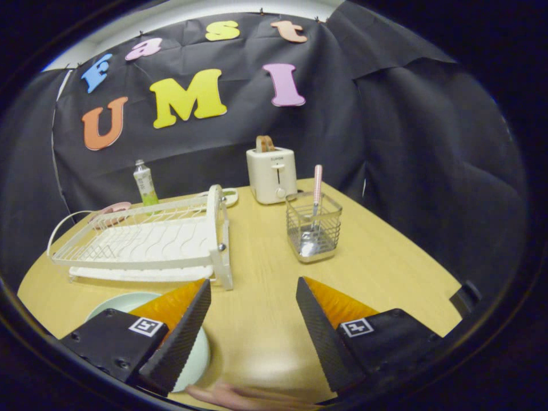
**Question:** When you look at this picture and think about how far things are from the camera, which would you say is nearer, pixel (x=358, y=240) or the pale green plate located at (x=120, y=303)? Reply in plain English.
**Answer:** The nearer to the camera, of pixel (x=358, y=240) and the pale green plate located at (x=120, y=303), is the pale green plate located at (x=120, y=303).

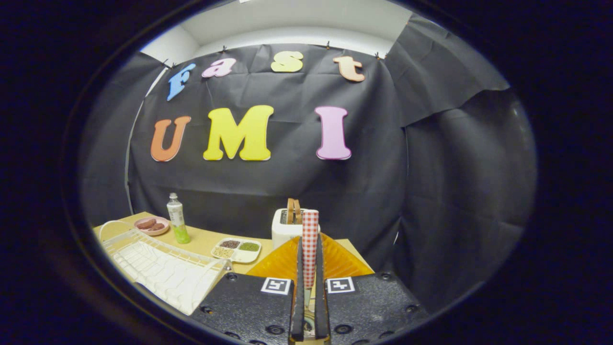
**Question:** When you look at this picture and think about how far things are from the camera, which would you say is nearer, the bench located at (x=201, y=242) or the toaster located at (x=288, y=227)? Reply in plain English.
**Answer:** The nearer to the camera, of the bench located at (x=201, y=242) and the toaster located at (x=288, y=227), is the toaster.

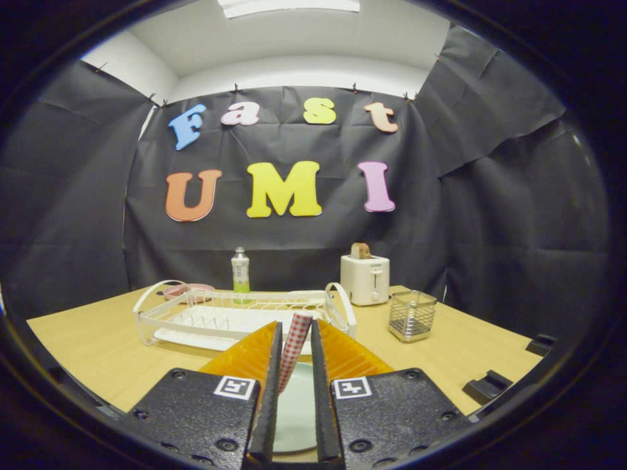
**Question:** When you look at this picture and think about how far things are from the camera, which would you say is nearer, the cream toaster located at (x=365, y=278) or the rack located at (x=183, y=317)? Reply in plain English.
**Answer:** The nearer to the camera, of the cream toaster located at (x=365, y=278) and the rack located at (x=183, y=317), is the rack.

